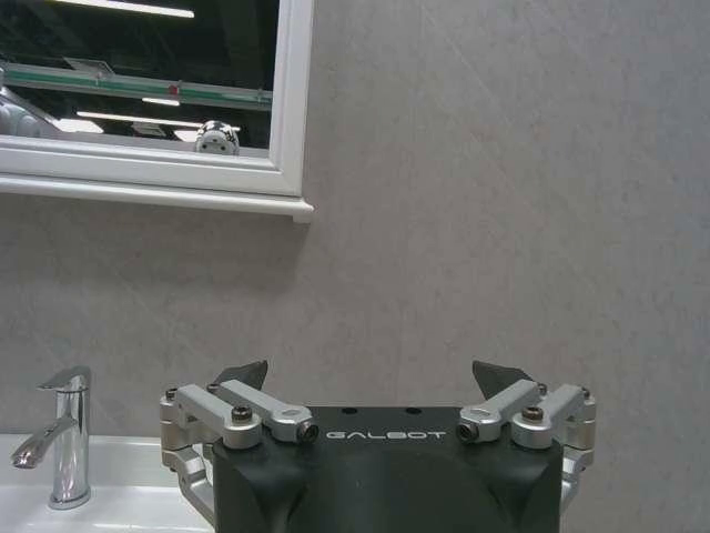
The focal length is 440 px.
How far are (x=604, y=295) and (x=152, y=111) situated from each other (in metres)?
0.763

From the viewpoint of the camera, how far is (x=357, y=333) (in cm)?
68.7

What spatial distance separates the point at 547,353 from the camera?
718mm

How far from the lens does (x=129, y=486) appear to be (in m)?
0.636

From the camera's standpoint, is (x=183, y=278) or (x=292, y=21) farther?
(x=183, y=278)

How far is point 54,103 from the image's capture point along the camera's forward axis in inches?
22.73

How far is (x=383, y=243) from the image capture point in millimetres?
681

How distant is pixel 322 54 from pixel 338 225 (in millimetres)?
259

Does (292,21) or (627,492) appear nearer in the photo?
(292,21)

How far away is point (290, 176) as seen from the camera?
0.554m

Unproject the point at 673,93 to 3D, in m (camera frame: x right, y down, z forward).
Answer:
(0.536, -0.290, 0.710)

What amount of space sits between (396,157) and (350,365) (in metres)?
0.337

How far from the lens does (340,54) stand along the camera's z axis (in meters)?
0.654

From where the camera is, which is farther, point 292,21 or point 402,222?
point 402,222

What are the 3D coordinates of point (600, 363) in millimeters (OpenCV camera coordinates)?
(424, 161, 728)

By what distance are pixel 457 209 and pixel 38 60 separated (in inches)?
24.37

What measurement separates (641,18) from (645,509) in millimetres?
832

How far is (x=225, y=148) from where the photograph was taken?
1.935ft

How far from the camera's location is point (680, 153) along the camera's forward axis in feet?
2.360

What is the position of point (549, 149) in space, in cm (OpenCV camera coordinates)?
(32.2, -19.3, 69.6)

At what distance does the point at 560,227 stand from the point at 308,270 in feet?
1.368
